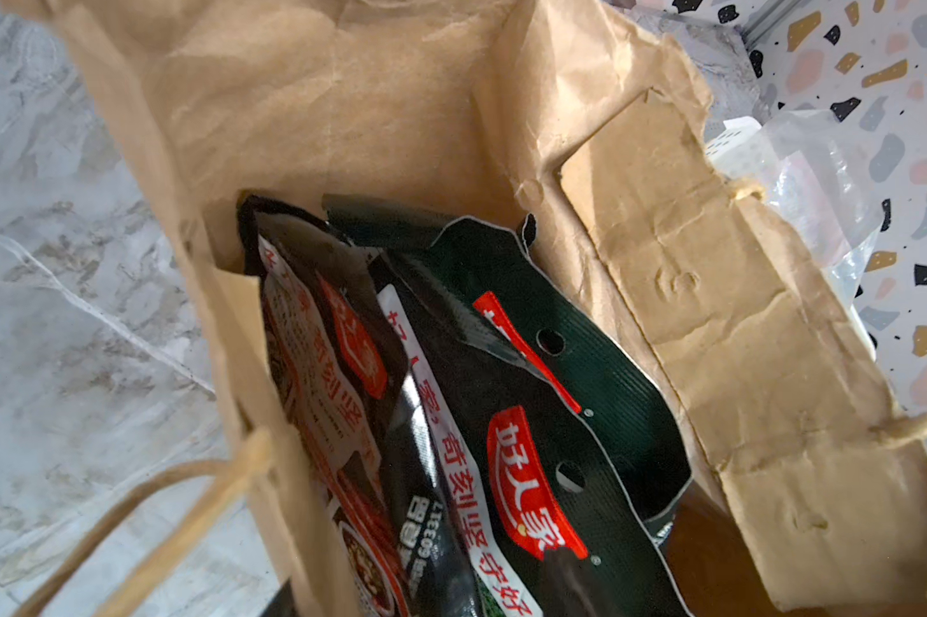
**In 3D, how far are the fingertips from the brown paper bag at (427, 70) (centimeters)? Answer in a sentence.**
The straight-line distance between the gripper tips and the brown paper bag at (427, 70) is 14.3 cm.

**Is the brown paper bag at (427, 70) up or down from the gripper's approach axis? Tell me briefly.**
It's up in the gripper's frame.

